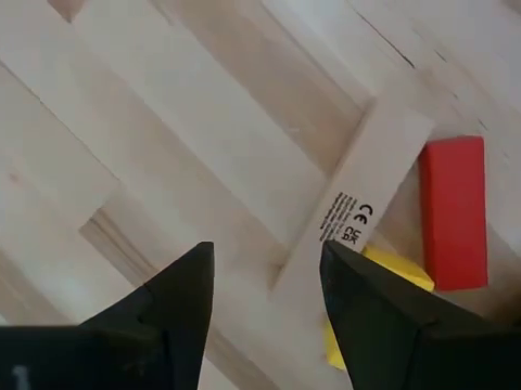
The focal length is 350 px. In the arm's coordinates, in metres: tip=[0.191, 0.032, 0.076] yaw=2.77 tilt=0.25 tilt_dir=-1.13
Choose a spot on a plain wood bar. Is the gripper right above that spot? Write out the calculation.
Plain wood bar: at (361, 200)
Where the gripper would land: (283, 203)
Offset right in the image ≈ 0.039 m
Offset up in the image ≈ 0.005 m
Image right, in the arm's axes = (cos(yaw), sin(yaw)) = (cos(2.77), sin(2.77)) = (-0.932, 0.363)
Image up, in the arm's axes = (-sin(yaw), cos(yaw)) = (-0.363, -0.932)
Move = offset right · image right + offset up · image up = 0.039 · (-0.932, 0.363) + 0.005 · (-0.363, -0.932) = (-0.038, 0.009) m
New position = tip + move = (0.191, 0.032) + (-0.038, 0.009) = (0.153, 0.041) m
Length of the move = √((-0.038)² + 0.009²) = 0.039 m
Lined up (within 0.02 m)? 0.039 ≥ 0.02, so no
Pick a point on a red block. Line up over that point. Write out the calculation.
Red block: at (454, 211)
Where the gripper would land: (283, 203)
Offset right in the image ≈ 0.082 m
Offset up in the image ≈ 0.002 m
Image right, in the arm's axes = (cos(yaw), sin(yaw)) = (cos(2.77), sin(2.77)) = (-0.932, 0.363)
Image up, in the arm's axes = (-sin(yaw), cos(yaw)) = (-0.363, -0.932)
Move = offset right · image right + offset up · image up = 0.082 · (-0.932, 0.363) + 0.002 · (-0.363, -0.932) = (-0.077, 0.028) m
New position = tip + move = (0.191, 0.032) + (-0.077, 0.028) = (0.114, 0.060) m
Length of the move = √((-0.077)² + 0.028²) = 0.082 m
Already lined up (within 0.02 m)? 0.082 ≥ 0.02, so no
